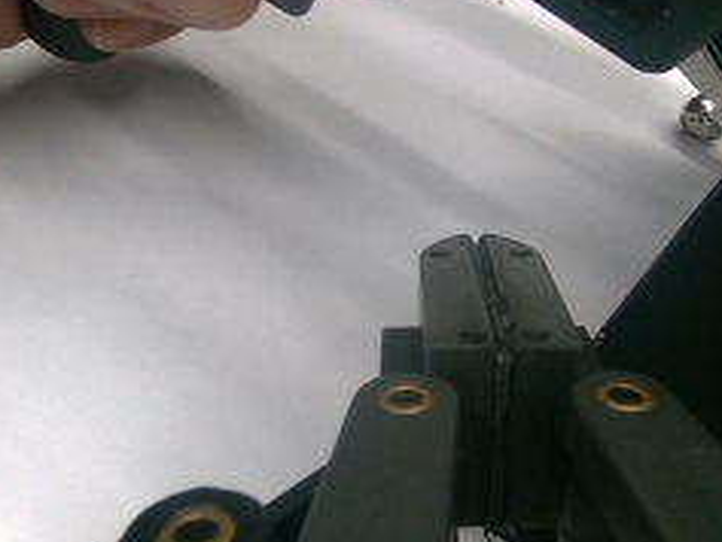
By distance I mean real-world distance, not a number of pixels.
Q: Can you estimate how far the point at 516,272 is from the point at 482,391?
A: 2.0 centimeters
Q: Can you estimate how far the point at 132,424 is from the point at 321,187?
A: 6.5 centimeters
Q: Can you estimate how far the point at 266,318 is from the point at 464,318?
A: 6.7 centimeters
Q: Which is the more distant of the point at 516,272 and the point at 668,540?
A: the point at 516,272
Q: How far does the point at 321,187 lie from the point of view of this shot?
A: 15.5 centimeters
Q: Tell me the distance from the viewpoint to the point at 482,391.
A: 7.2 centimeters
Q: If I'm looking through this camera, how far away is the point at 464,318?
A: 7.6 centimeters
